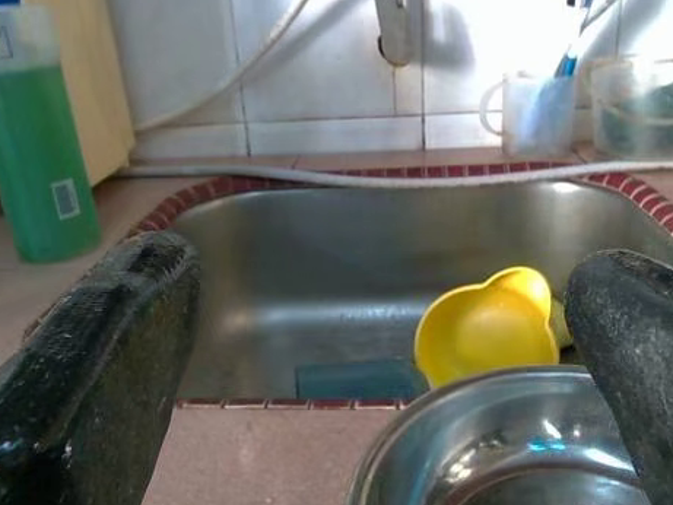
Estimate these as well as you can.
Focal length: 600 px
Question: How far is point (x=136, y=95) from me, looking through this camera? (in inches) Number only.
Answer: 24.5

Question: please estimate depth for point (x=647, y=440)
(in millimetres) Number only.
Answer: 79

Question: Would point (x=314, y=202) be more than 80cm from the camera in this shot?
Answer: no

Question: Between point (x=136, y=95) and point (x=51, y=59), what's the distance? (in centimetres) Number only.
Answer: 24.0

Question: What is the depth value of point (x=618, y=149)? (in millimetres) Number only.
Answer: 505

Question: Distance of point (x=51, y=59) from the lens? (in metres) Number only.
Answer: 0.385

